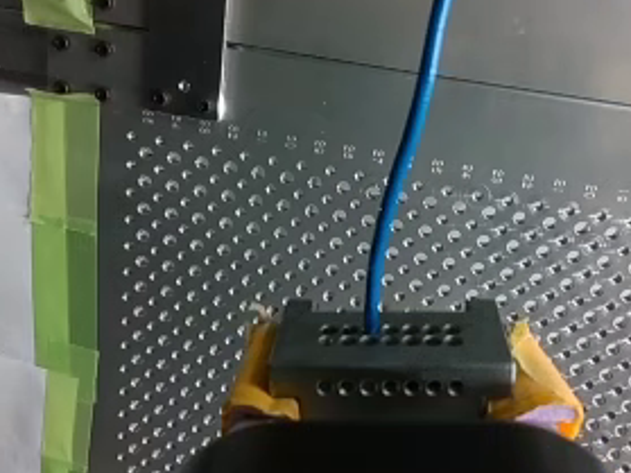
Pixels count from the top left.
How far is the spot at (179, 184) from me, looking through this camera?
48.8 centimetres.
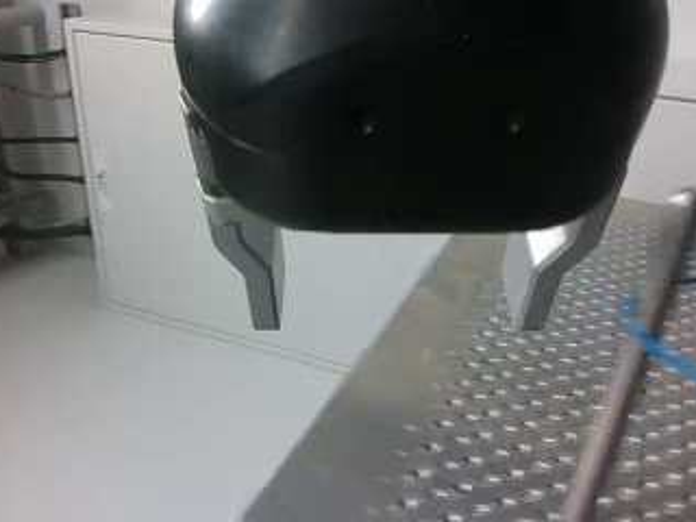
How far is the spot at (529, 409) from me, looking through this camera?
35.8 centimetres.
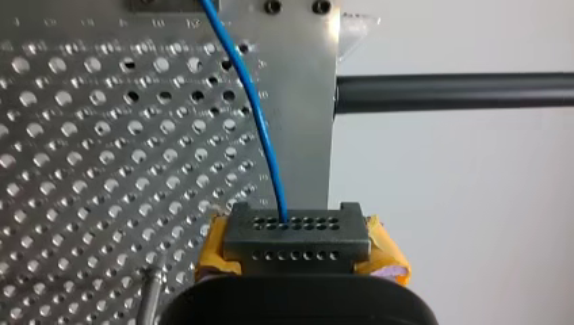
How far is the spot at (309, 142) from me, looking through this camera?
28.9 centimetres.
